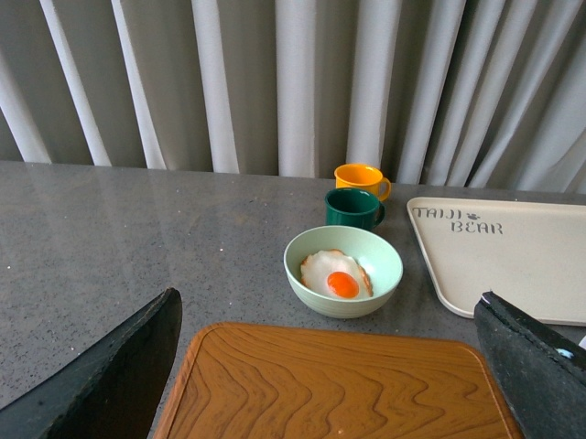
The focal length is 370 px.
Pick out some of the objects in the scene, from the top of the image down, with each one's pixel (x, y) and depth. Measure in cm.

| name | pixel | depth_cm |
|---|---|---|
| yellow mug | [364, 176] | 63.1 |
| green mug | [352, 207] | 53.5 |
| cream tray | [531, 255] | 51.2 |
| light green bowl | [384, 264] | 43.3 |
| fried egg | [331, 273] | 43.6 |
| brown wooden tray | [234, 380] | 32.9 |

